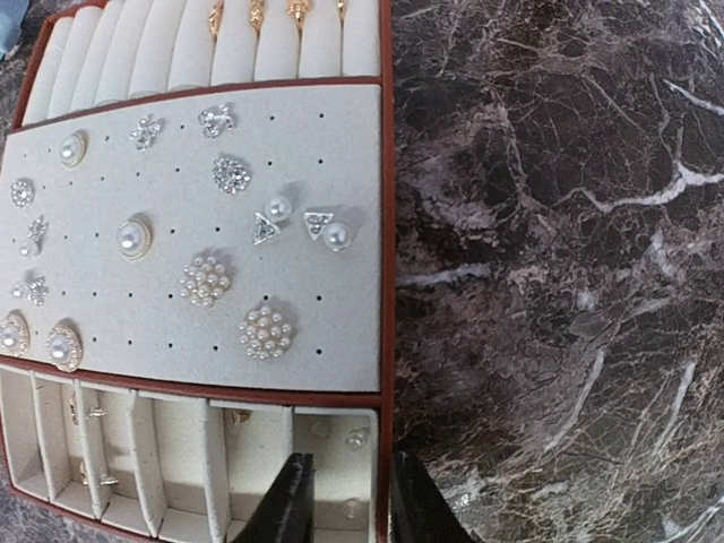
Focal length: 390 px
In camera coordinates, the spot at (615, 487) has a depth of 11.5cm.
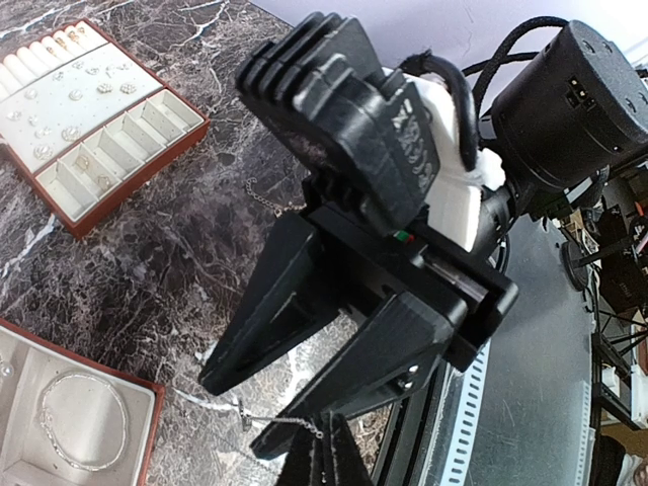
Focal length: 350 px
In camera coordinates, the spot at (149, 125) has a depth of 26.2cm.
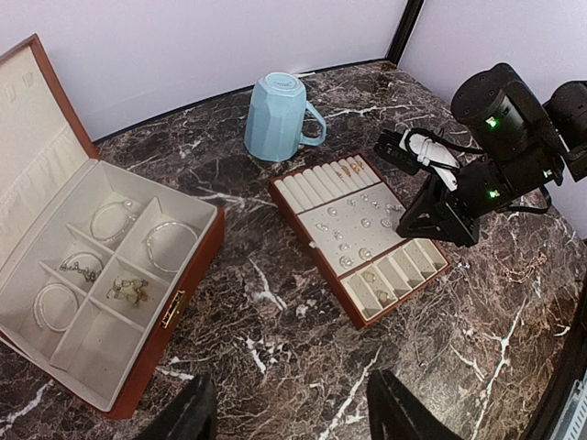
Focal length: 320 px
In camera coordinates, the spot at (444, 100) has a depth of 73.8cm.
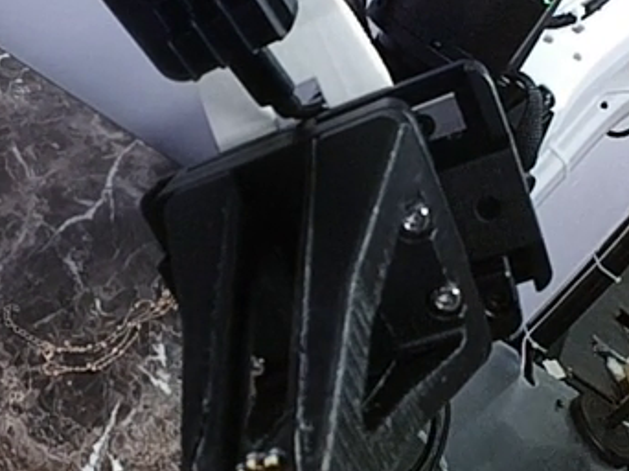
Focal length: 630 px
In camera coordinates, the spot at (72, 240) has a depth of 45.6cm.
